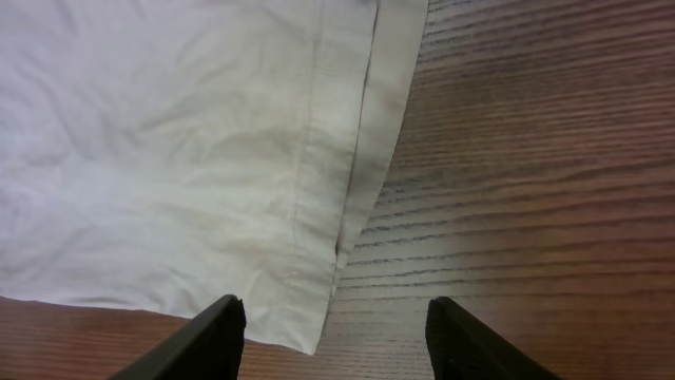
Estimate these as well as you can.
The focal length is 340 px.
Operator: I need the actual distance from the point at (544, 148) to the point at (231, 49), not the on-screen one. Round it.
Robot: 16 cm.
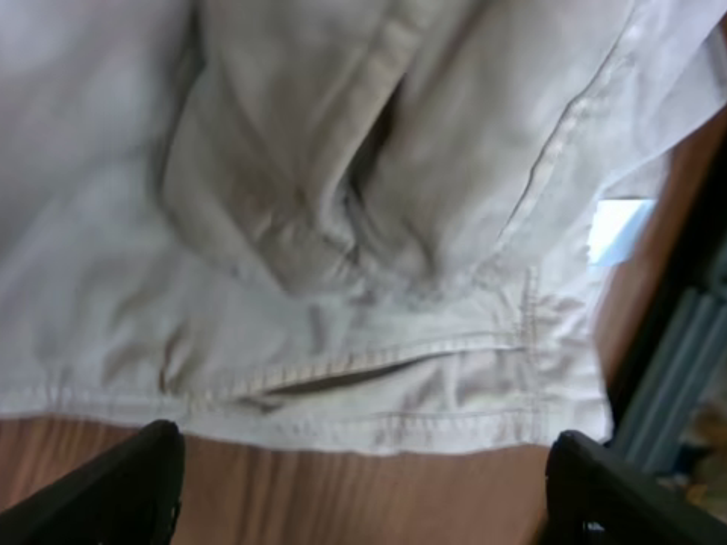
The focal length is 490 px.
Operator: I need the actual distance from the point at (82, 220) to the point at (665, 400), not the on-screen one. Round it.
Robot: 32 cm.
